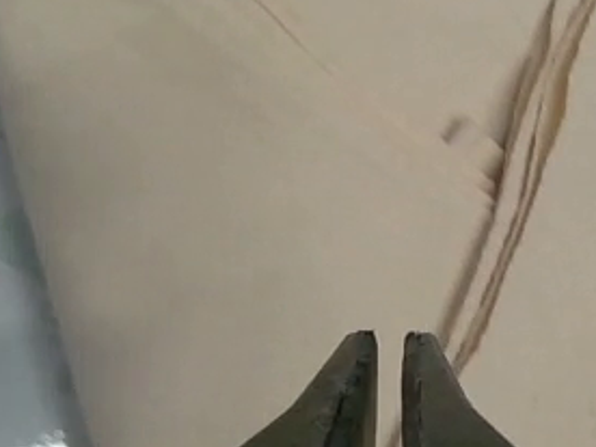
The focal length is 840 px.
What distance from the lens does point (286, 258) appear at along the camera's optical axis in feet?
0.835

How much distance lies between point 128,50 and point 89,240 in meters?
0.049

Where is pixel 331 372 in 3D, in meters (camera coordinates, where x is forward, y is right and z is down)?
(0.123, 0.005, 0.022)

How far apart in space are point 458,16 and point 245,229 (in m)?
0.109

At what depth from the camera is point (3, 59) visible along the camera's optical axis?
20.7cm

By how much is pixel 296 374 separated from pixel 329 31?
104 millimetres

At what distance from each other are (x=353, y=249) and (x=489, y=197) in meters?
0.059

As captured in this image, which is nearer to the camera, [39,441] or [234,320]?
[39,441]

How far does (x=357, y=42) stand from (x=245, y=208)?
0.210ft

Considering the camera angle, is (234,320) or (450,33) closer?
(234,320)

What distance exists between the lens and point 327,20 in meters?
0.256

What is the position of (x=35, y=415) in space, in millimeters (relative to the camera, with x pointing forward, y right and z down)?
(219, -63, 47)

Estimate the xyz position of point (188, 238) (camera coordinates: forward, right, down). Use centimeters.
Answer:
(23.7, -2.9, 0.4)

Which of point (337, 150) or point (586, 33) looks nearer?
point (337, 150)

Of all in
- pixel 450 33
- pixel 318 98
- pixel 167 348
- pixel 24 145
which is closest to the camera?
pixel 24 145

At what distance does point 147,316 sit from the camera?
23.3 cm

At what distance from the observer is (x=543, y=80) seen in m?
0.307

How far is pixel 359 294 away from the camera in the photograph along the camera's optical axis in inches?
10.55

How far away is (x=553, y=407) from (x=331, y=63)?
151mm

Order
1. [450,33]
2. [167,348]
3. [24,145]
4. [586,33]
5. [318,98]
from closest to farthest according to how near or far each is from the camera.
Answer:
[24,145]
[167,348]
[318,98]
[450,33]
[586,33]

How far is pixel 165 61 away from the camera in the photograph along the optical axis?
22.9 cm

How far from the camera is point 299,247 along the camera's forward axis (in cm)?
25.7

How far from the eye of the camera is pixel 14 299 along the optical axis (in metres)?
0.215
